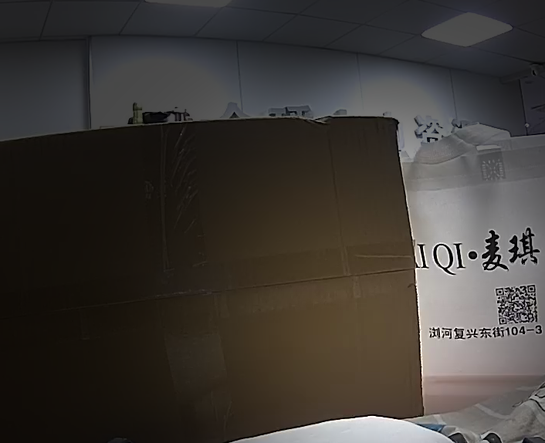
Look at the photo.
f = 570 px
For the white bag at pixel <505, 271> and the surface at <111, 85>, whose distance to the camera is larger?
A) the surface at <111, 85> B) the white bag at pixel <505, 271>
A
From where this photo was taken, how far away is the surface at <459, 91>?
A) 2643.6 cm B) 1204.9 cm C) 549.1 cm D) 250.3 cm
C
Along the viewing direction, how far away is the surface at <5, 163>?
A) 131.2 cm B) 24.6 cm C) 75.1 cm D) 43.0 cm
D
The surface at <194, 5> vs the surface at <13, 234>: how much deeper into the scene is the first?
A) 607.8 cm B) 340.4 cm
B
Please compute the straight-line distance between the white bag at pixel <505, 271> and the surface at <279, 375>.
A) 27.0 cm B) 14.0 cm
A
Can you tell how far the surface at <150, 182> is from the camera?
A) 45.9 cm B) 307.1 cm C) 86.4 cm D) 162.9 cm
A
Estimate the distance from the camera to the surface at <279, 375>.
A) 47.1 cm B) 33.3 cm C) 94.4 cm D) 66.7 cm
A
